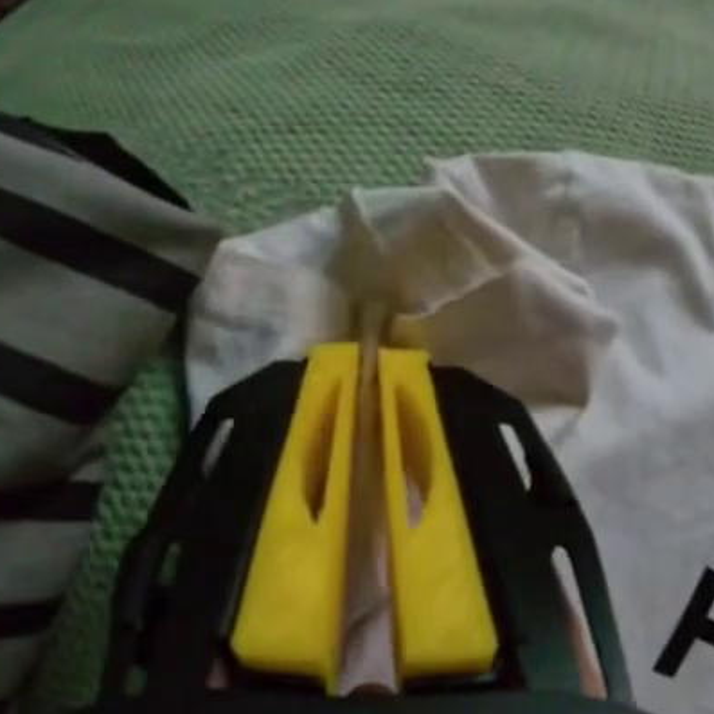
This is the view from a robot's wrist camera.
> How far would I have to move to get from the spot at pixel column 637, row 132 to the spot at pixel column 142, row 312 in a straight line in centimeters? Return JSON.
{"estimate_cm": 30.5}
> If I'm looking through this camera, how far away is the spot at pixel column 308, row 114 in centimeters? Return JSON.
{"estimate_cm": 29.2}
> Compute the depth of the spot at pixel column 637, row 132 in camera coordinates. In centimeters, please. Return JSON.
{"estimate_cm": 27.5}
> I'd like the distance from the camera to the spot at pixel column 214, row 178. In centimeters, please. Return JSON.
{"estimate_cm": 27.4}
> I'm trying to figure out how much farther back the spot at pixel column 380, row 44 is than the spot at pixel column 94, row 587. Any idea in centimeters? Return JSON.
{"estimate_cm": 13.0}
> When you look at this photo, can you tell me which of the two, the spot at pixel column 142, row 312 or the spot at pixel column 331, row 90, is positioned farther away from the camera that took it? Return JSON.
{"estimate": "spot at pixel column 331, row 90"}
